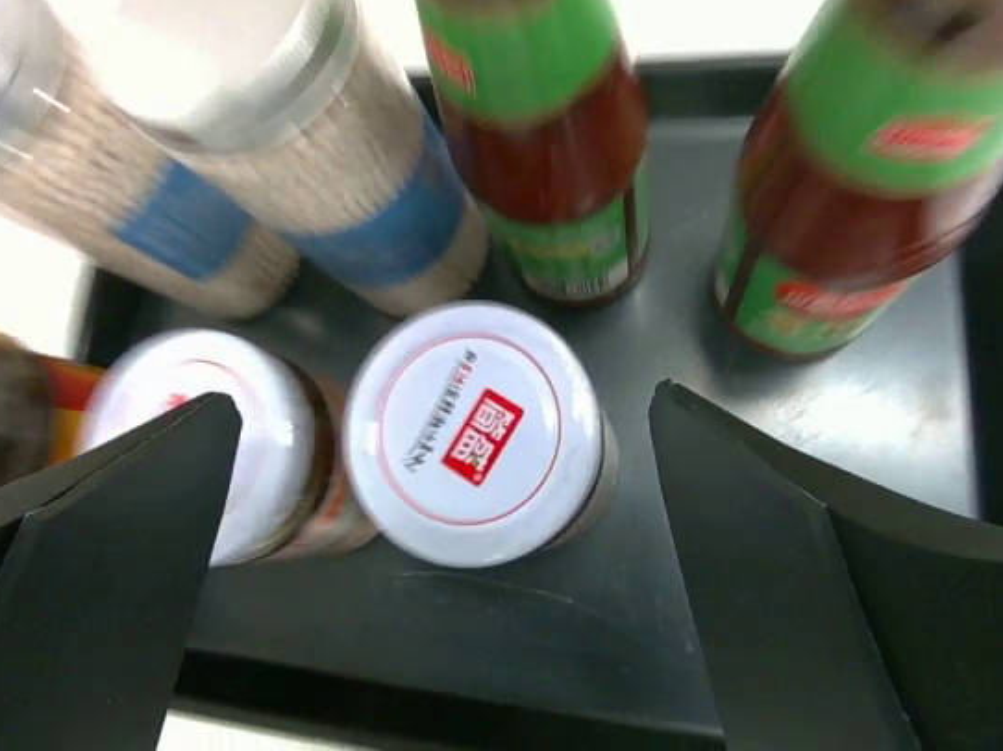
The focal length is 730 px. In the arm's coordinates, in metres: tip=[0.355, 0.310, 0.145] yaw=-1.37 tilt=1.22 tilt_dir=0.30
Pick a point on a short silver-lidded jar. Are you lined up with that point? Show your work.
Short silver-lidded jar: at (478, 431)
Where the gripper would land if it went straight down: (471, 428)
Offset right in the image: about 0.002 m
Offset up in the image: about -0.001 m
Image right, in the arm's axes = (cos(yaw), sin(yaw)) = (cos(-1.37), sin(-1.37)) = (0.199, -0.980)
Image up, in the arm's axes = (-sin(yaw), cos(yaw)) = (0.980, 0.199)
Move = offset right * image right + offset up * image up = 0.002 * (0.199, -0.980) + (-0.001) * (0.980, 0.199) = (-0.001, -0.002) m
Target = tip + move = (0.355, 0.310) + (-0.001, -0.002) = (0.354, 0.308) m
Distance to move = sqrt((-0.001)^2 + (-0.002)^2) = 0.002 m
Lined up (within 0.02 m)? 0.002 < 0.02, so yes
